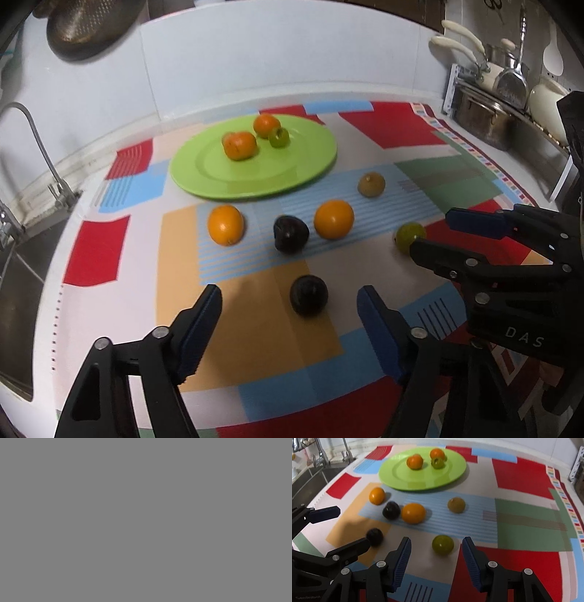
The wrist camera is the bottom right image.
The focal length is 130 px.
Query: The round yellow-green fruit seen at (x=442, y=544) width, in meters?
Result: 0.03
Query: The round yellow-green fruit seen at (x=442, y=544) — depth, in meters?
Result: 0.15
